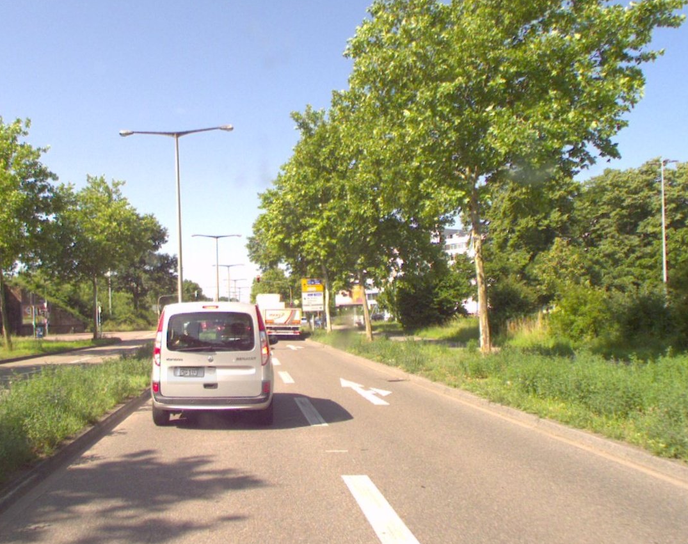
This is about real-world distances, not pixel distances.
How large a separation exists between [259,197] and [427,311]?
15.0 meters

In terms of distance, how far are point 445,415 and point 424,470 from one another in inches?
150

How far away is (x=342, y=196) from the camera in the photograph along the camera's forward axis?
105 feet

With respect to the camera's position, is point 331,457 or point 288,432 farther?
point 288,432

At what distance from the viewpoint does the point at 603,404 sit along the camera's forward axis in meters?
9.18

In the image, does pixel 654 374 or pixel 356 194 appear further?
pixel 356 194

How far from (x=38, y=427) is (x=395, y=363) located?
13049mm

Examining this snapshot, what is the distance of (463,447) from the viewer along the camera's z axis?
7.44 meters

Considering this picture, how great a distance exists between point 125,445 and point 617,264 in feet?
285

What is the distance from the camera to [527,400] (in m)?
10.0

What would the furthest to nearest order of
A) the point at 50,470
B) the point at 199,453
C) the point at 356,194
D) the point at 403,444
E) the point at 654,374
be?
the point at 356,194, the point at 654,374, the point at 403,444, the point at 199,453, the point at 50,470

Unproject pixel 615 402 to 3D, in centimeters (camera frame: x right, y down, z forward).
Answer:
(348, 175, 910)

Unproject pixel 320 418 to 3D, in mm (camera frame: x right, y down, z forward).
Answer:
(-427, 2166, 9226)

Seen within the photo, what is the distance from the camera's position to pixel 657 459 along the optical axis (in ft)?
22.3

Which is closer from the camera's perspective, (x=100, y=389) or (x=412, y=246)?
(x=100, y=389)

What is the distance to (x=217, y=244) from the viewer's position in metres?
64.6

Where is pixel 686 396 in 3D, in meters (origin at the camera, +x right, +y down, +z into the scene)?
(3.82, 1.45, 8.05)

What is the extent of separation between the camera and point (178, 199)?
27.9 meters

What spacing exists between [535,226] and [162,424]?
265 feet

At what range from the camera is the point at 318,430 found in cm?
826

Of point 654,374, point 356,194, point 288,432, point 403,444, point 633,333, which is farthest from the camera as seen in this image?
point 356,194

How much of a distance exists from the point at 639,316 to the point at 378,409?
53.6 feet

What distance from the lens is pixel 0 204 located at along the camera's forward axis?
2521cm
